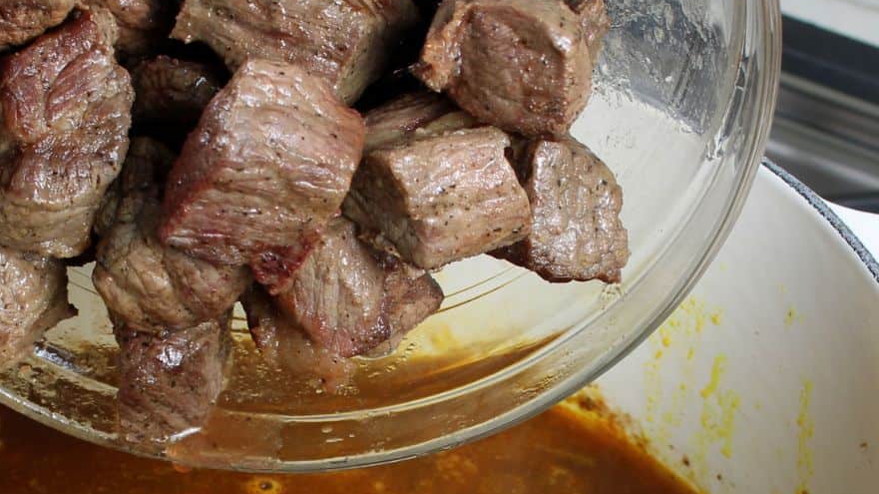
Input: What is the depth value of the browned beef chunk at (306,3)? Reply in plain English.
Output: Approximately 20.0 inches.
